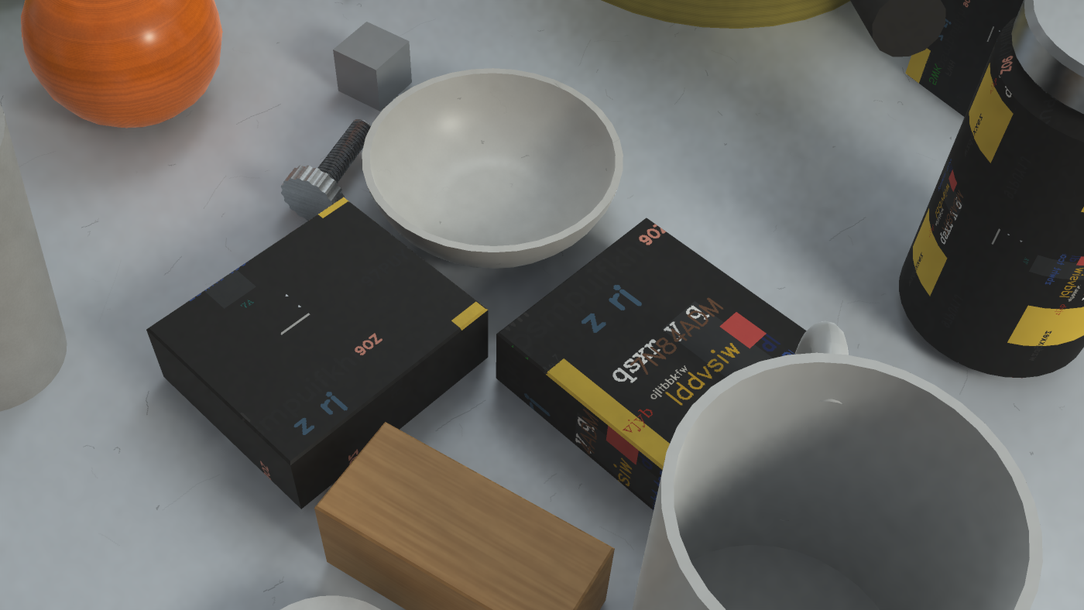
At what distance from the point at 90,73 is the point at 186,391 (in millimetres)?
136

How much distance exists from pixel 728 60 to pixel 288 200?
212 millimetres

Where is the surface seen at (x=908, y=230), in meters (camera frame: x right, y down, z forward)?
(0.148, -0.030, 0.484)

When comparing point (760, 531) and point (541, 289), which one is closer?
point (760, 531)

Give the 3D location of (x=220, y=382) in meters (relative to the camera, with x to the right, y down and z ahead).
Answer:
(-0.105, 0.025, 0.391)

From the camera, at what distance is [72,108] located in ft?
1.564

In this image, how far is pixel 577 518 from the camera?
397mm

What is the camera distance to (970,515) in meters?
0.312

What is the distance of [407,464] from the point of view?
1.199ft

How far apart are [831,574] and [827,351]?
3.64 inches

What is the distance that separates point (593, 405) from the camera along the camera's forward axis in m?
0.392

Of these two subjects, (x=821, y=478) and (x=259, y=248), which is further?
(x=259, y=248)

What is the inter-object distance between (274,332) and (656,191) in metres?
0.173

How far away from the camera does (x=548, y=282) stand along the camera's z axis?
460mm

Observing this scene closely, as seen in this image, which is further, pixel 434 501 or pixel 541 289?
pixel 541 289

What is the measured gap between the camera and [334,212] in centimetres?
43.9

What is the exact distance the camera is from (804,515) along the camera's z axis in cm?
37.0
